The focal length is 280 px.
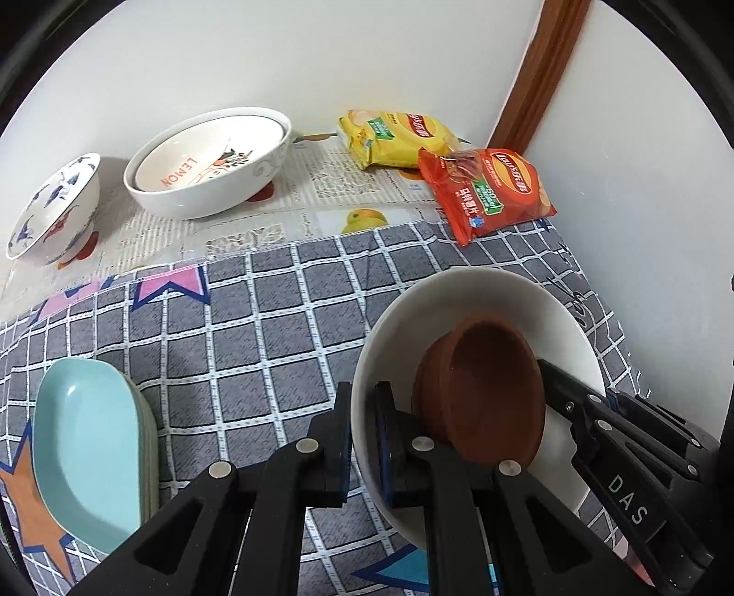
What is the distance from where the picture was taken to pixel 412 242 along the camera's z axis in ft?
0.860

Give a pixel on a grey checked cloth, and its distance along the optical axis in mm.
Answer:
(256, 321), 209 mm

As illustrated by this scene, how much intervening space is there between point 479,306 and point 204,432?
0.629 ft

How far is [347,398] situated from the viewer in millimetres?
98

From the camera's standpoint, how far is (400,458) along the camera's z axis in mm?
73

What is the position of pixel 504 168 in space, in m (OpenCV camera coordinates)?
(0.171, -0.182, 0.275)

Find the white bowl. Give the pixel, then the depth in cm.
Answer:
(404, 330), 11.3 cm

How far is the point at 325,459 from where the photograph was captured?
0.240ft

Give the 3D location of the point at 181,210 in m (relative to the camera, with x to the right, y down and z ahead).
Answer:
(-0.167, -0.101, 0.208)

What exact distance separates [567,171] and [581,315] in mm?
327

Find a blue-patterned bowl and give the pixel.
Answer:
(55, 210)

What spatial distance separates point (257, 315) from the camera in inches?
8.30

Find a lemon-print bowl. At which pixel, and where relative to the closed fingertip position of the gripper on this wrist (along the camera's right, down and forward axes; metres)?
[207,161], offset (-0.202, -0.241, 0.154)

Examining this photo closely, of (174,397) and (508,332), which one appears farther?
(174,397)

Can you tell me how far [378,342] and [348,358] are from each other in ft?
0.374

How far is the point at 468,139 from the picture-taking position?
1.506 feet

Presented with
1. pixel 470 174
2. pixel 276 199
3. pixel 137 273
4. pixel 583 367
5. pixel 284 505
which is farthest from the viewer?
pixel 276 199

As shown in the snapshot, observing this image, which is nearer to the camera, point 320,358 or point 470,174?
point 320,358

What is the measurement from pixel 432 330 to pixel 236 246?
196 millimetres

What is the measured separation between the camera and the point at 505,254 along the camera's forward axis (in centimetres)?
29.4

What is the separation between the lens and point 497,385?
12.2 cm
